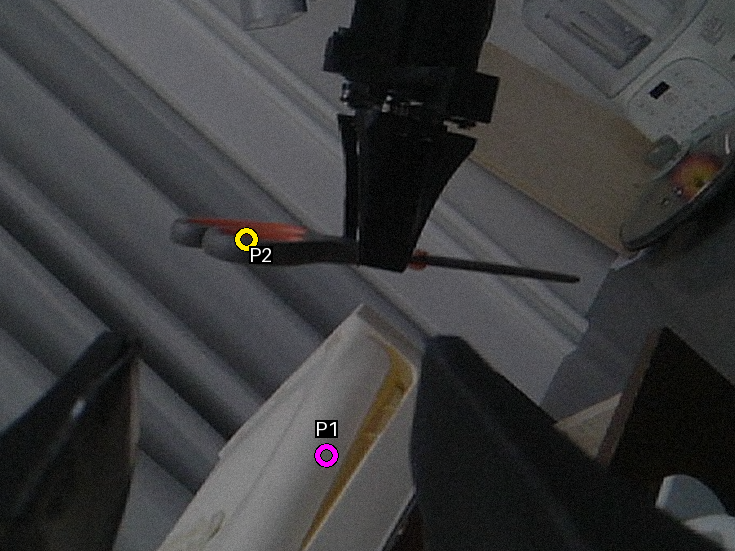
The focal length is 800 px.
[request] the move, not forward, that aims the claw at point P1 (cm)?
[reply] Right: 2.6 cm / down: 19.0 cm
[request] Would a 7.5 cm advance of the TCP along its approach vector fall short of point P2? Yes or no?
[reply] Yes
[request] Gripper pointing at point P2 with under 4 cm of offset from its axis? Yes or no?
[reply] No
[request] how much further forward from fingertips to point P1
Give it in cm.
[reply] 20.8 cm
